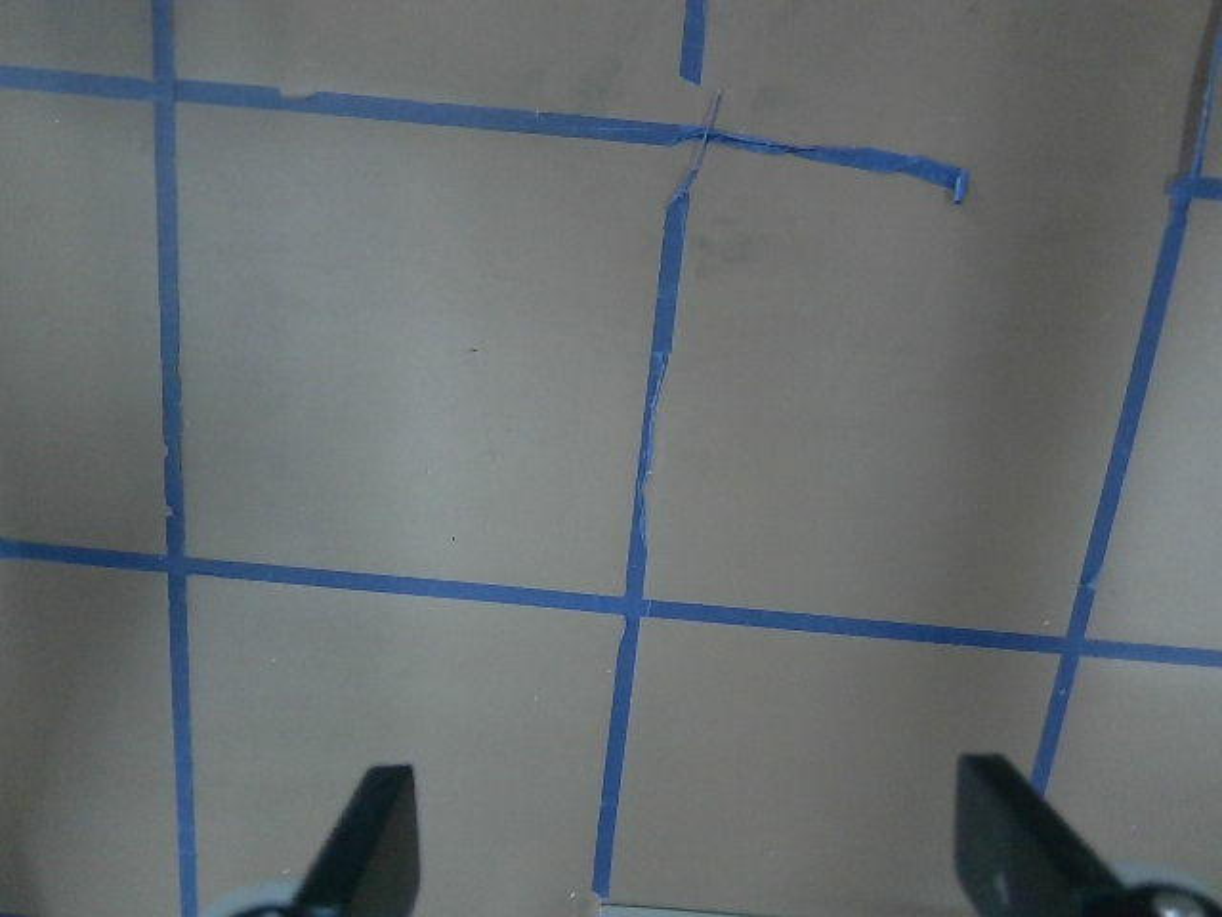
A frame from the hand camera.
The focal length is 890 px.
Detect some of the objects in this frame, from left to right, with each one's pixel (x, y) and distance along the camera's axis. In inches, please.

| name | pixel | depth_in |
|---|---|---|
| blue tape | [10, 549] | 18.8 |
| blue tape | [12, 77] | 16.4 |
| blue tape | [168, 234] | 17.1 |
| blue tape | [510, 121] | 16.5 |
| blue tape | [621, 709] | 19.5 |
| blue tape | [636, 566] | 18.7 |
| blue tape | [671, 264] | 17.1 |
| blue tape | [1110, 650] | 19.0 |

